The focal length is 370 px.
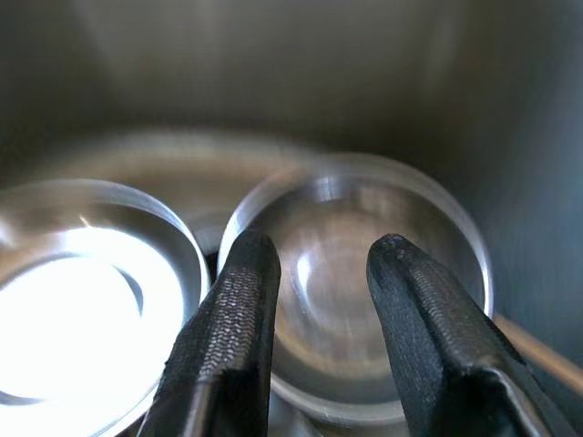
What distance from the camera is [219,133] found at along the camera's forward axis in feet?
1.152

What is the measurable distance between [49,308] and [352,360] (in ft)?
0.750

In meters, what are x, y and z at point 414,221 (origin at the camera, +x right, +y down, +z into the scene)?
(0.087, 0.005, 0.262)

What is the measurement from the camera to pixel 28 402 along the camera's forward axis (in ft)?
0.756

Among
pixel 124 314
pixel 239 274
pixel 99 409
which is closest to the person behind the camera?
pixel 239 274

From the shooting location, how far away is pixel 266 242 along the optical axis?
8.5cm

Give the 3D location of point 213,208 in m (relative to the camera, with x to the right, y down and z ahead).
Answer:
(-0.074, -0.006, 0.349)

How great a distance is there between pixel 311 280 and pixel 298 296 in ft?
0.047

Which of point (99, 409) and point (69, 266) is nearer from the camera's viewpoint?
point (99, 409)

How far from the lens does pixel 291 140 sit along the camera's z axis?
0.347 m

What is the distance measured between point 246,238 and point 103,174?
0.302 meters

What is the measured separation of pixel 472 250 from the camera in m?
0.247

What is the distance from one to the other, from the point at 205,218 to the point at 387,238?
0.269 meters

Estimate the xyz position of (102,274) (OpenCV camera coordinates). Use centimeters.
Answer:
(-15.6, 5.0, 30.3)

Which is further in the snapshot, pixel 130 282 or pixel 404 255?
pixel 130 282

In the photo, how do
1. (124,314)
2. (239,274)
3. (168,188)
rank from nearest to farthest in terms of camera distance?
1. (239,274)
2. (124,314)
3. (168,188)

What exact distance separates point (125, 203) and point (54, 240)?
0.064 meters

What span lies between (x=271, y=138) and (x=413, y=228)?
160 mm

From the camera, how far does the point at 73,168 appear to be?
1.069ft

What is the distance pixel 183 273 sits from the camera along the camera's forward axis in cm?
30.5

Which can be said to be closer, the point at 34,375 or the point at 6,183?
the point at 34,375

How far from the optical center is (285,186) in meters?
0.264

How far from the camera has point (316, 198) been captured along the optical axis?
26.6 centimetres
